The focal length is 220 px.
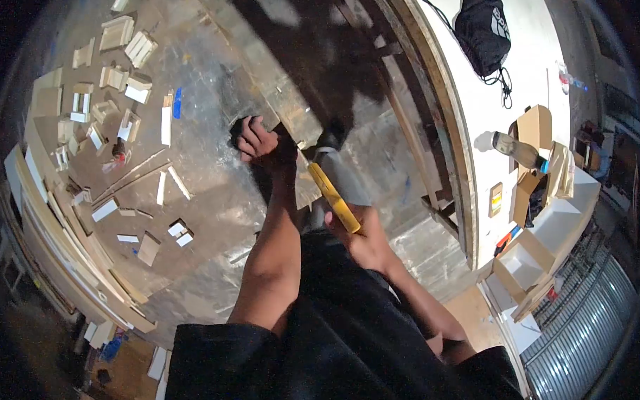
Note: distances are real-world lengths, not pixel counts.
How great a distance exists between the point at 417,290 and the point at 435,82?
57.5 centimetres

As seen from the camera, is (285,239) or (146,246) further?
(146,246)

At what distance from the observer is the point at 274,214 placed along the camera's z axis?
1.210 ft

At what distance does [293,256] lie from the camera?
0.316 metres

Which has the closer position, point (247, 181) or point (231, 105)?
point (231, 105)

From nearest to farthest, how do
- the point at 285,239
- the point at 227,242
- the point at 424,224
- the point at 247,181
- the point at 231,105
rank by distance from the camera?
the point at 285,239 < the point at 231,105 < the point at 247,181 < the point at 227,242 < the point at 424,224

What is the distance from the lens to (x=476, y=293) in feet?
6.932

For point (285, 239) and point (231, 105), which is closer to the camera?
point (285, 239)

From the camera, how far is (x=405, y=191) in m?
1.446

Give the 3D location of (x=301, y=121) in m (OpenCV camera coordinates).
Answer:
(-0.103, -0.432, 1.144)

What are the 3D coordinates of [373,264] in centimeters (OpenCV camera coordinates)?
(7.6, 9.0, 29.1)

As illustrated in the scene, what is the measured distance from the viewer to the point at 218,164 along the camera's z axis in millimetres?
479

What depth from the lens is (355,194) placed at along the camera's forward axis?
694 mm

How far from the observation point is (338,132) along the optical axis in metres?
1.228

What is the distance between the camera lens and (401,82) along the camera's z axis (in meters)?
1.080

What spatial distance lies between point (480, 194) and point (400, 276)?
26.26 inches

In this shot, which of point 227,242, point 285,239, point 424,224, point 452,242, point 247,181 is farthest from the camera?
point 452,242

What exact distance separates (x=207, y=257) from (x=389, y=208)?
125.1 cm

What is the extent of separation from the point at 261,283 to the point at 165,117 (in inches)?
17.19

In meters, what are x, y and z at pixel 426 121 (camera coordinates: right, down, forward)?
(0.719, -0.532, 1.286)

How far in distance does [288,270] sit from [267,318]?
8.7 centimetres

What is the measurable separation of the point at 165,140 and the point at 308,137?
85.8 centimetres

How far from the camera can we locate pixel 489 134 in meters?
0.566
